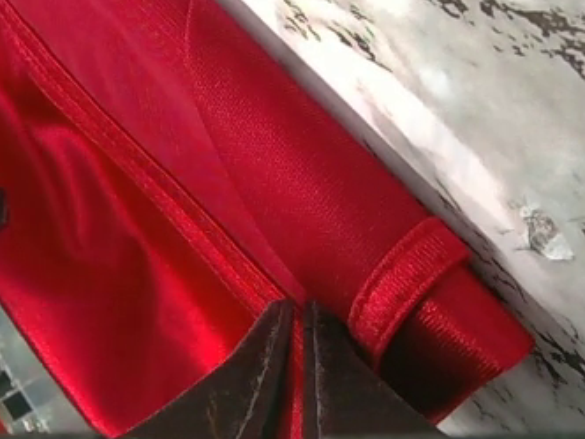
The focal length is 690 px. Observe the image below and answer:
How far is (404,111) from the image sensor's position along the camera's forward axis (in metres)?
0.105

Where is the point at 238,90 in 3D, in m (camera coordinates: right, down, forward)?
(-0.009, -0.022, 0.118)

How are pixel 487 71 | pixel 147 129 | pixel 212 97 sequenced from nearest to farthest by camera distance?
pixel 487 71, pixel 212 97, pixel 147 129

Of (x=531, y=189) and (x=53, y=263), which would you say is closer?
(x=531, y=189)

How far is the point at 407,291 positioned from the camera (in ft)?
0.344

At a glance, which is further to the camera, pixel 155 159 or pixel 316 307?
pixel 155 159

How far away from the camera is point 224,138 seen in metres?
0.122

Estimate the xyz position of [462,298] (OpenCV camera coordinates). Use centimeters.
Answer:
(2.6, 1.2, 10.4)

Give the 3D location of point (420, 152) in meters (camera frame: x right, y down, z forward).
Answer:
(0.020, -0.010, 0.106)

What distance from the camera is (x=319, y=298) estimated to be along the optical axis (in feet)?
0.415

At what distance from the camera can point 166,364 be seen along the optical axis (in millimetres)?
205

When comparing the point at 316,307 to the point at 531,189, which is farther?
the point at 316,307

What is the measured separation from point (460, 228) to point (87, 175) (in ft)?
0.457

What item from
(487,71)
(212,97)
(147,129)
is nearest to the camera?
(487,71)

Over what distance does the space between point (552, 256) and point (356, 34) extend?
0.044 metres

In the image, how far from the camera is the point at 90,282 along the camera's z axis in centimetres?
21.7

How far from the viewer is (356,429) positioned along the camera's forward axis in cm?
8.0

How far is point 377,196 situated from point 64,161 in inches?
5.47

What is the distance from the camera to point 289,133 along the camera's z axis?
114 millimetres

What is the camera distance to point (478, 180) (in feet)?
0.325

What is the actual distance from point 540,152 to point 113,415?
0.517ft

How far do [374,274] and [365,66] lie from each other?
3.2 centimetres
